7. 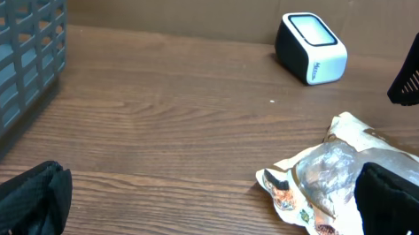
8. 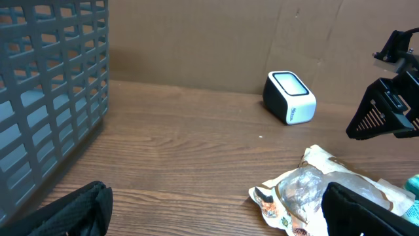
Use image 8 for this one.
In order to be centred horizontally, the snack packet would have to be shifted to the left.
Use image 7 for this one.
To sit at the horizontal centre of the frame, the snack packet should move left.
